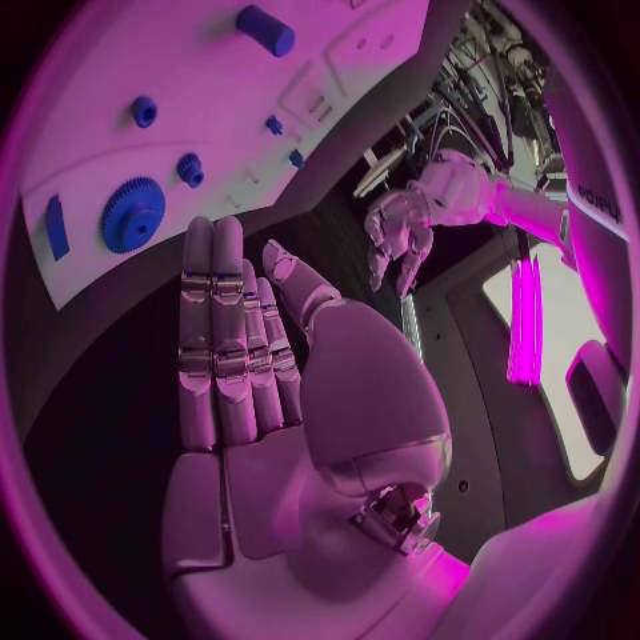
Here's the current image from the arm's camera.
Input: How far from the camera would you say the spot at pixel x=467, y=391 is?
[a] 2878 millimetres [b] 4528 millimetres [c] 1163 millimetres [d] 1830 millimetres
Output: [c]
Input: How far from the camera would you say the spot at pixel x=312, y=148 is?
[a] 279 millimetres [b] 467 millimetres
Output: [a]
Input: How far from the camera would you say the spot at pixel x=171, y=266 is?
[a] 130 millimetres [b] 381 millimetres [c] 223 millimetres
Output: [c]
